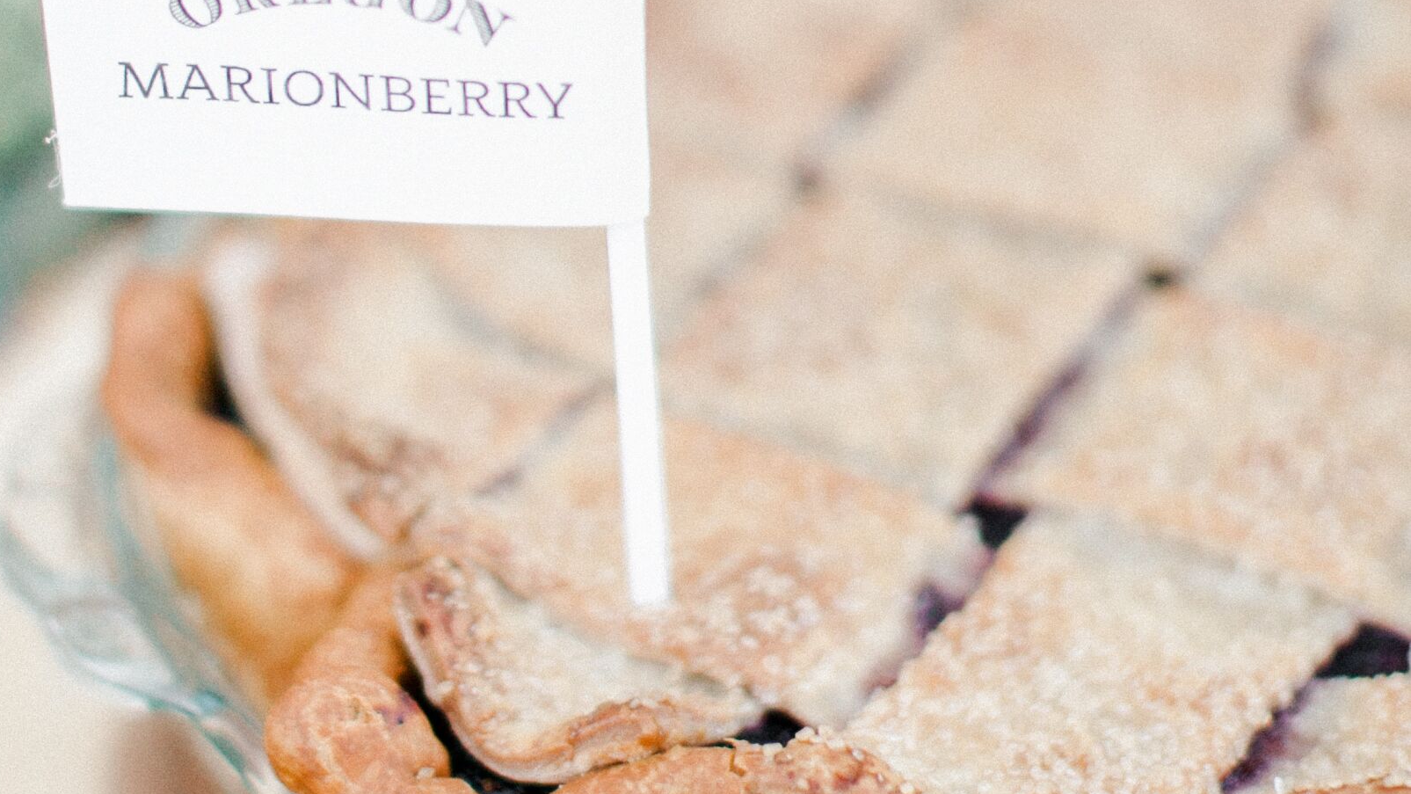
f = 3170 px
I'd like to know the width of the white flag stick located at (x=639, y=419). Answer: The physical width of the white flag stick located at (x=639, y=419) comes out to 0.4 centimetres.
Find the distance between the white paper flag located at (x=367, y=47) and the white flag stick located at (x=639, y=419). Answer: The distance separating the white paper flag located at (x=367, y=47) and the white flag stick located at (x=639, y=419) is roughly 5.2 centimetres.
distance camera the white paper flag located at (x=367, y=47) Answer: The white paper flag located at (x=367, y=47) sits 32.5 centimetres from the camera.
